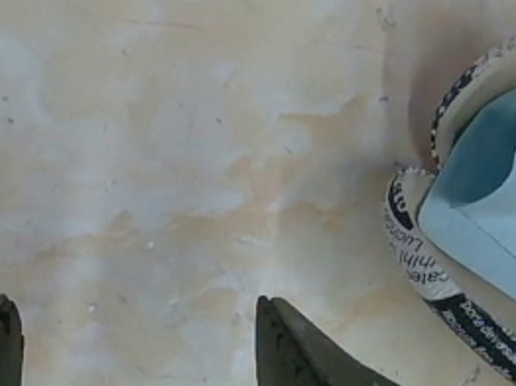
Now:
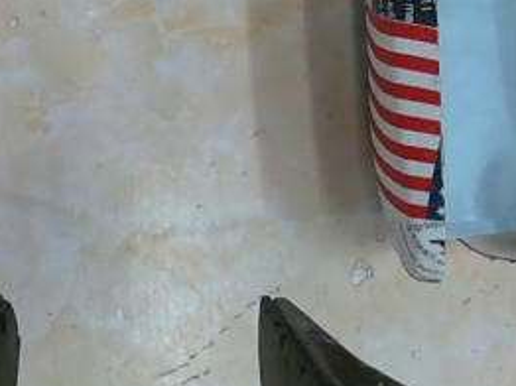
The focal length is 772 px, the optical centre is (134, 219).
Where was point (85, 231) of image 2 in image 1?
out of view
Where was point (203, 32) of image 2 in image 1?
hidden
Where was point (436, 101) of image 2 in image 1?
out of view
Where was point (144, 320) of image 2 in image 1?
out of view
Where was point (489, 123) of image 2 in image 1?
out of view
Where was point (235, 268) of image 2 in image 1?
out of view
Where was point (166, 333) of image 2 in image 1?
out of view
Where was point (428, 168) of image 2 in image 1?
out of view
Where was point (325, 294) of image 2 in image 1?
out of view
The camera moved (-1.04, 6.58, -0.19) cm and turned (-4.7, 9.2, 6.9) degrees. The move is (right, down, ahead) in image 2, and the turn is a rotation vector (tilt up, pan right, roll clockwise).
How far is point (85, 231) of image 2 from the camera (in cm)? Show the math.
Same point in image 1: out of view, so can't triangulate
Estimated depth ≈ 22.7 cm
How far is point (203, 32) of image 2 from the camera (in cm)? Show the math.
Same point in image 1: hidden, so can't triangulate
Estimated depth ≈ 23.6 cm
